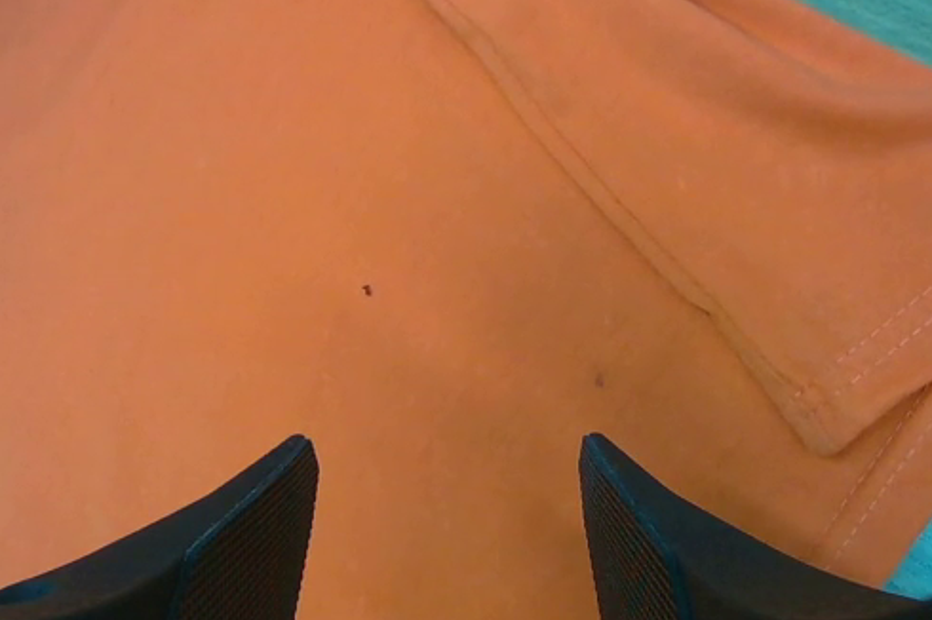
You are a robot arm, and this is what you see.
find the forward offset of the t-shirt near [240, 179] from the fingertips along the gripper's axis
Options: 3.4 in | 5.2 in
5.2 in
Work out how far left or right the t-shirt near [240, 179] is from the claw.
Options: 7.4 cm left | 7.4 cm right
7.4 cm left
